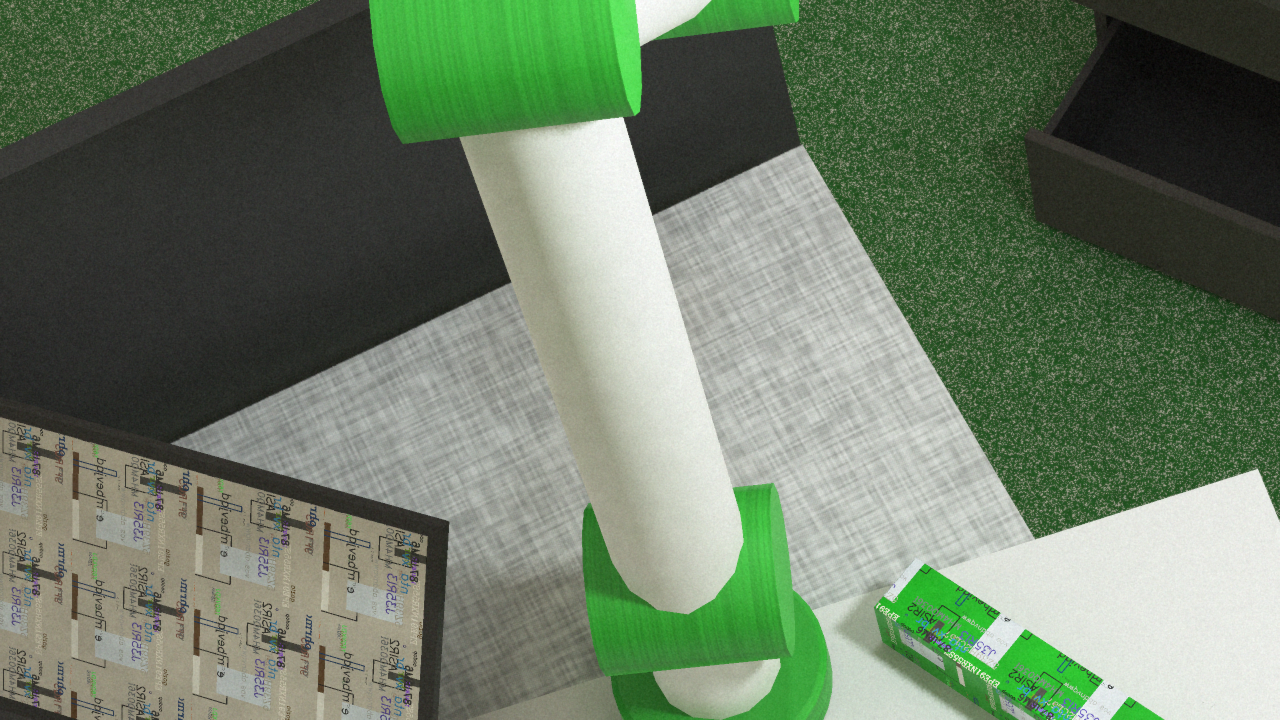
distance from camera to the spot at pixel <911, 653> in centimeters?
227 centimeters
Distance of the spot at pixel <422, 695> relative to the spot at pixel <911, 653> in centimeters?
28 centimeters
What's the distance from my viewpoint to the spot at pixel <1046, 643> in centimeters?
222 centimeters
